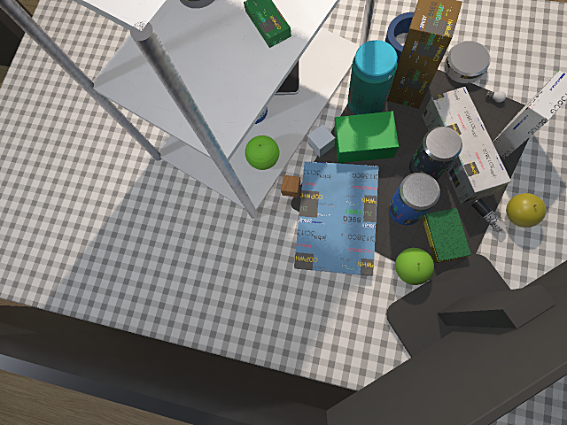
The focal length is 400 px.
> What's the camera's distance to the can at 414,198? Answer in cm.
Roughly 67.2 cm from the viewpoint.
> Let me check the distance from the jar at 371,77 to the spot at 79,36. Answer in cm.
roughly 72.5 cm
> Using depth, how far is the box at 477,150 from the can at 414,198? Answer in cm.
They're about 17.3 cm apart.
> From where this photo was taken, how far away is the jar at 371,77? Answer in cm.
The camera is 71.1 cm from the jar at 371,77.
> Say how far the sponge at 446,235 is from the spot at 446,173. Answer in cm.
Somewhere around 13.9 cm.
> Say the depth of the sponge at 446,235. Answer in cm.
I'd estimate 74.2 cm.
